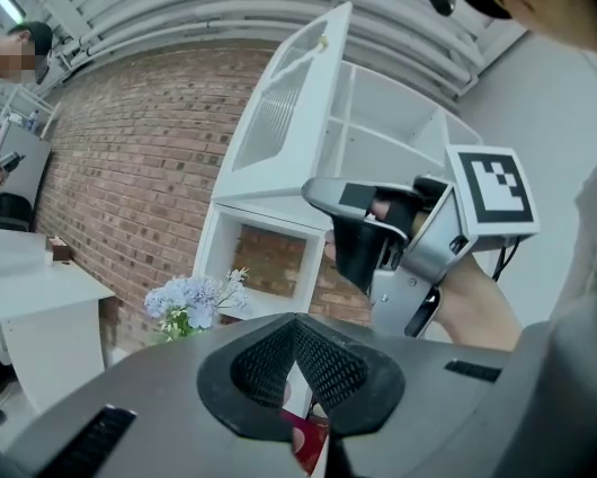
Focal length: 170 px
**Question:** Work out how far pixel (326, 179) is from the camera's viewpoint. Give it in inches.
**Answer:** 6.0 in

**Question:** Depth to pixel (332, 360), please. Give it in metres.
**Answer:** 0.074 m

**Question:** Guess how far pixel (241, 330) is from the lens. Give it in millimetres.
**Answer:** 84 mm

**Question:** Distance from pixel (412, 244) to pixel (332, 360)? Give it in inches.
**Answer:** 3.1 in

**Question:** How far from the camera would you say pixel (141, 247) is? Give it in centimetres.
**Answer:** 62.7 cm

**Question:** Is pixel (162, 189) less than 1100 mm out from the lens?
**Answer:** Yes

